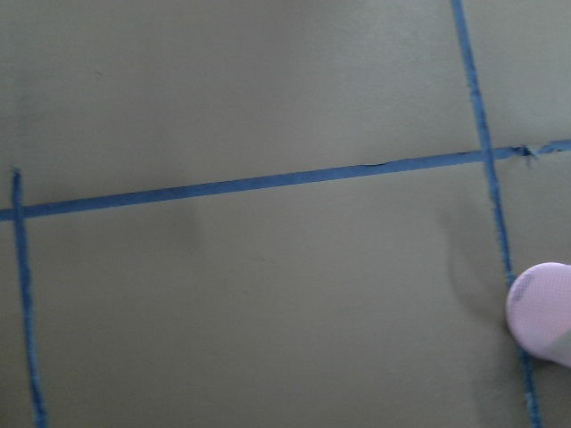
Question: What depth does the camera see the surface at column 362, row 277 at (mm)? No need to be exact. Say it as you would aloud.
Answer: three hundred forty-eight millimetres

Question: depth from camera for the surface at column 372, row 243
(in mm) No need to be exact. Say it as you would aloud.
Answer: three hundred fifty-one millimetres

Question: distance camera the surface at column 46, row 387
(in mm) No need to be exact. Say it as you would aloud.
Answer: three hundred thirty millimetres

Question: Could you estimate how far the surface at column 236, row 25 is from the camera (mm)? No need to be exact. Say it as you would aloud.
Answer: three hundred sixty-two millimetres

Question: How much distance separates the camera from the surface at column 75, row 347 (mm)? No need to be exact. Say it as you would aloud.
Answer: three hundred thirty-three millimetres

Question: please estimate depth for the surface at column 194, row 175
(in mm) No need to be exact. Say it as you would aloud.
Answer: three hundred forty-nine millimetres

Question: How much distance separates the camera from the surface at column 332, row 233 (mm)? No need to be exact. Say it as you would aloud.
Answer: three hundred fifty millimetres

